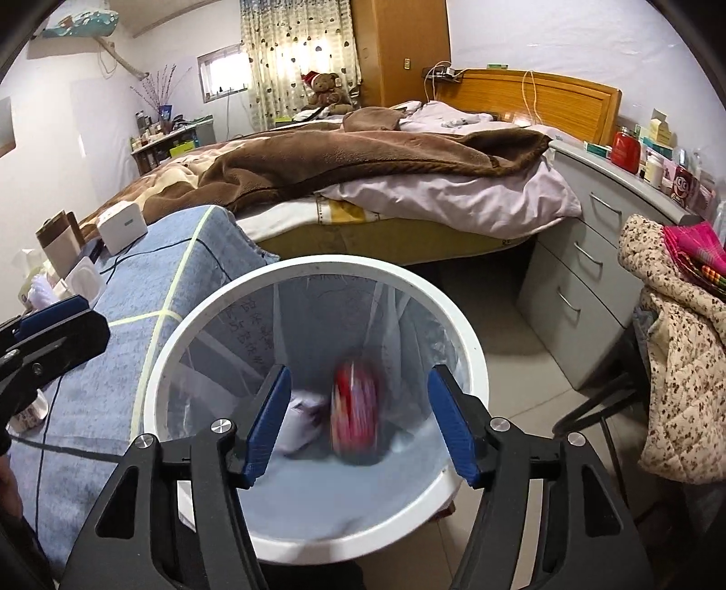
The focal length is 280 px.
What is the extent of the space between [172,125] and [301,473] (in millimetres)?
2738

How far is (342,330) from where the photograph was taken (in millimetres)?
281

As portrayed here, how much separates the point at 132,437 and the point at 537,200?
783 millimetres

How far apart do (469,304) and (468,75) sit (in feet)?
4.62

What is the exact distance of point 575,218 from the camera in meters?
0.50

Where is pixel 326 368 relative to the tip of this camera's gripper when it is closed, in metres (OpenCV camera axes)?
(-0.034, 0.036, 0.172)

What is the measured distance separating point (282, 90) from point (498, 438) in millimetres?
2768

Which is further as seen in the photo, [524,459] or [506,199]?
[506,199]

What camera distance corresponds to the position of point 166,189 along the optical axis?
2.156 feet

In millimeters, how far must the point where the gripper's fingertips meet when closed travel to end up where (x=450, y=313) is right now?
94

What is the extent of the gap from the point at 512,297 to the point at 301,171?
0.79 meters

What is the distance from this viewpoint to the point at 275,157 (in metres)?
0.61

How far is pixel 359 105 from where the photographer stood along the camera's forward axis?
82.64 inches

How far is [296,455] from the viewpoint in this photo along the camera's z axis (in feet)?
0.80

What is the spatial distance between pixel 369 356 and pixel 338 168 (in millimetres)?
467

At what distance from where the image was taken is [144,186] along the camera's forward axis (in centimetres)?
84.2

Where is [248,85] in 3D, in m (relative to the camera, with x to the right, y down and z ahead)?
(-0.963, -1.956, 1.823)

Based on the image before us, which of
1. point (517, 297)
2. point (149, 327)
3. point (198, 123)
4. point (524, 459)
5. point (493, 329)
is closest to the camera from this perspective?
point (524, 459)

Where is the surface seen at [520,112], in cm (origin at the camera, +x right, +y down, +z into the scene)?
(73.6, -84.7, 87.1)

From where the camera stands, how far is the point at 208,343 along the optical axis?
224 millimetres

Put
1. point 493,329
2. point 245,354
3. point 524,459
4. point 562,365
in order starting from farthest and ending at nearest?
1. point 493,329
2. point 562,365
3. point 245,354
4. point 524,459

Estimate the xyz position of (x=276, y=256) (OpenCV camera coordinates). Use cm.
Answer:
(-17.5, -10.1, 59.6)

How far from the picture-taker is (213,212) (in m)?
0.42

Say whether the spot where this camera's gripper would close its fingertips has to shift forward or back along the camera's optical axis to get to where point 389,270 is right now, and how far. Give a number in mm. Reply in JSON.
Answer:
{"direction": "forward", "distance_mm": 101}

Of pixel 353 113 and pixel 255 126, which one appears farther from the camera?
pixel 255 126

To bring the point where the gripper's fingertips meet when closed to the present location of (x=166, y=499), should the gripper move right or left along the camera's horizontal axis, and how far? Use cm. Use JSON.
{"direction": "left", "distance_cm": 5.2}
